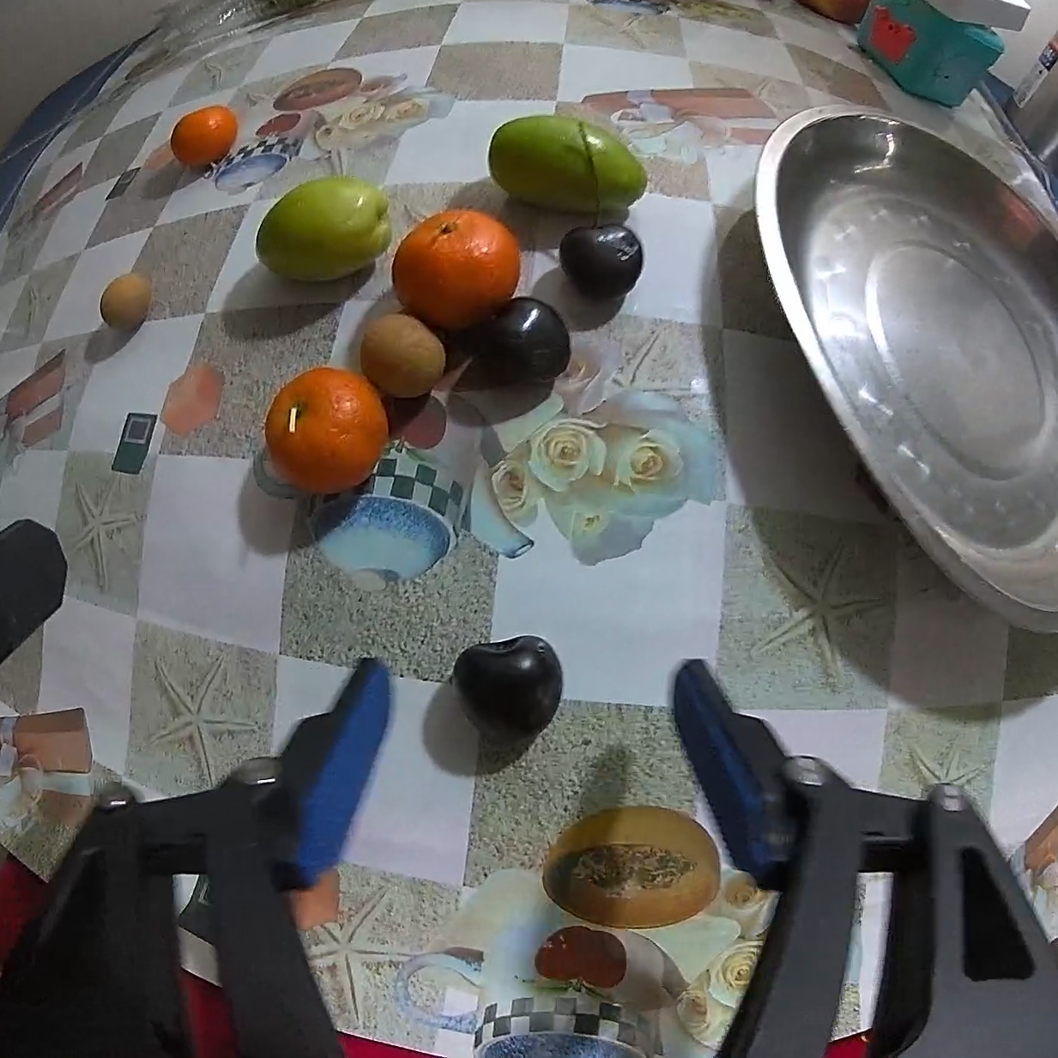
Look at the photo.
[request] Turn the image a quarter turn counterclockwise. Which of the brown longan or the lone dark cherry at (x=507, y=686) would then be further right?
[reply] The lone dark cherry.
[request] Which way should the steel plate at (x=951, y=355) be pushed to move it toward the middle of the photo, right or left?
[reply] Left.
